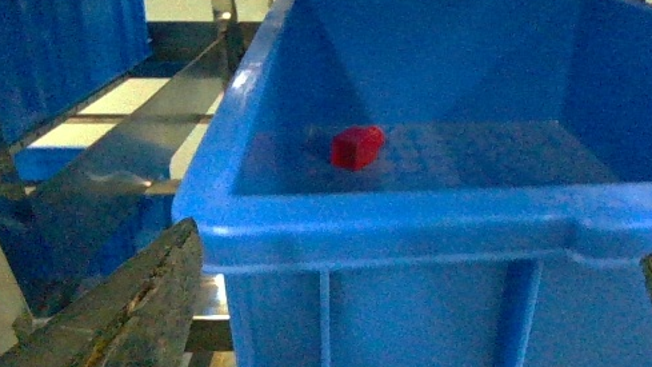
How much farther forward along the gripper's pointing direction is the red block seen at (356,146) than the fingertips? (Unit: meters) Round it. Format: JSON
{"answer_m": 0.38}
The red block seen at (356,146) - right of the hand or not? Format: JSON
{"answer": false}
